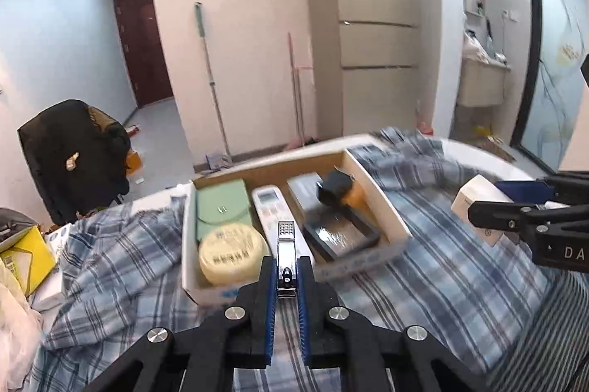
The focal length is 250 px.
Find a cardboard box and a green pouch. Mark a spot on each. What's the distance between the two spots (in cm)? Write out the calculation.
Cardboard box: at (282, 168), depth ≈ 37.1 cm
Green pouch: at (224, 203), depth ≈ 32.7 cm
Difference in the image plane ≈ 9.1 cm
Depth difference = 37.1 - 32.7 = 4.4 cm
Distance = √(difference in the image plane² + depth difference²) = √(9.1² + 4.4²) = 10.1 cm
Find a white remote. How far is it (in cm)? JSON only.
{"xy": [270, 205], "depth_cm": 33.2}
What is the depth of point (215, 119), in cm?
160.9
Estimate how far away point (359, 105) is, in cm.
129.4
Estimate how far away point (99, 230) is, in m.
0.329
